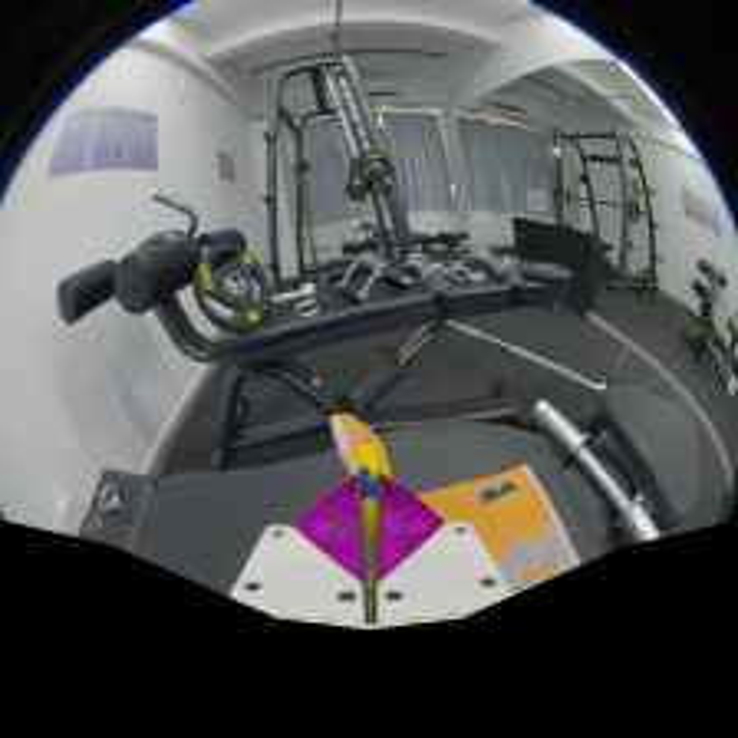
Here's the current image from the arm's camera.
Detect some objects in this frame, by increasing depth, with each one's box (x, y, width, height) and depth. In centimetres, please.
- orange book: [418, 465, 162, 128]; 27.8 cm
- black weight plate: [194, 247, 76, 86]; 71.1 cm
- black weight bench: [155, 280, 359, 191]; 71.5 cm
- grey curtain: [382, 112, 73, 99]; 345.8 cm
- grey curtain: [303, 119, 69, 105]; 350.5 cm
- grey curtain: [458, 115, 96, 96]; 361.0 cm

